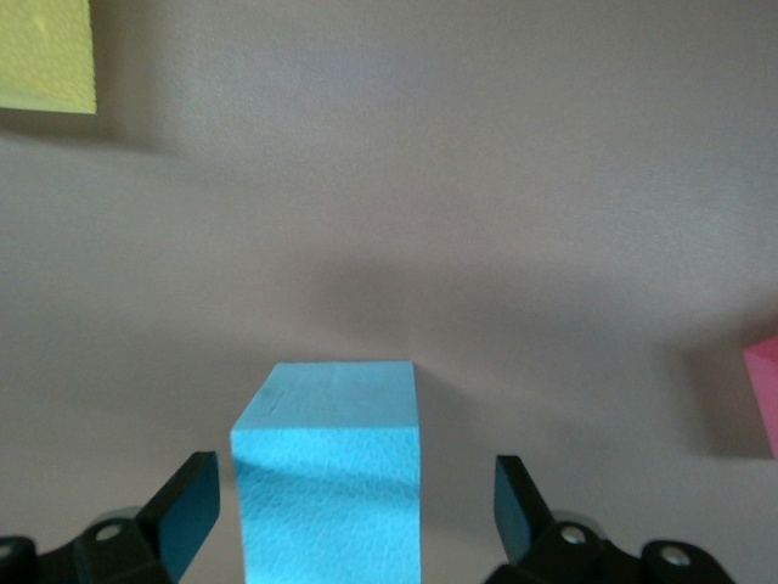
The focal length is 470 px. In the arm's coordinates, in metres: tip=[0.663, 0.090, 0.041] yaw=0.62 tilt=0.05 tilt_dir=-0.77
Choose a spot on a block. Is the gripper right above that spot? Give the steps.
Block: pixel (328, 455)
Where the gripper would land: (361, 465)
Gap right in the picture: about -0.009 m
Gap up in the picture: about 0.013 m
Picture right, in the arm's axes = (cos(yaw), sin(yaw)) = (cos(0.62), sin(0.62)) = (0.814, 0.581)
Picture up, in the arm's axes = (-sin(yaw), cos(yaw)) = (-0.581, 0.814)
Move = gap right * picture right + gap up * picture up = -0.009 * (0.814, 0.581) + 0.013 * (-0.581, 0.814) = (-0.015, 0.005) m
Target = tip + move = (0.663, 0.090) + (-0.015, 0.005) = (0.648, 0.095) m
Distance to move = sqrt((-0.015)^2 + 0.005^2) = 0.016 m
Lined up (within 0.02 m)? 0.016 < 0.02, so yes
